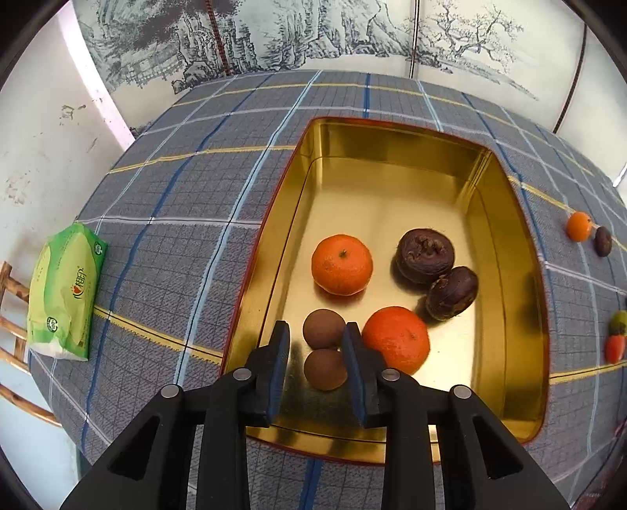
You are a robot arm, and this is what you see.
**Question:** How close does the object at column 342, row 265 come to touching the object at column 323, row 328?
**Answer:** 1.3 cm

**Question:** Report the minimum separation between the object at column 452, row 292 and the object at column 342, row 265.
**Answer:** 3.7 cm

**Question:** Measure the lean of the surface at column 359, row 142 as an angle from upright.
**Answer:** 1 degree

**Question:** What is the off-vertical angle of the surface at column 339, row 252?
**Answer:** 88 degrees

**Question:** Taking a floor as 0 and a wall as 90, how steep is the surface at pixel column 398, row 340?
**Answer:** 7 degrees

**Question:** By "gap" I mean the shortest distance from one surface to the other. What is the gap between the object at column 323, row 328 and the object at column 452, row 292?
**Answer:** 5.1 cm

